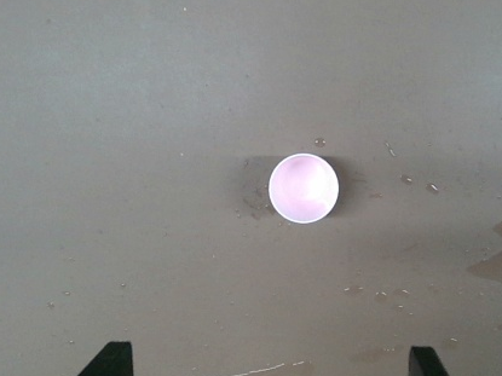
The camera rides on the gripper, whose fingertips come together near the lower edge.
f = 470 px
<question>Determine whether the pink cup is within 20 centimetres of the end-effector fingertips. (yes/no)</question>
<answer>no</answer>
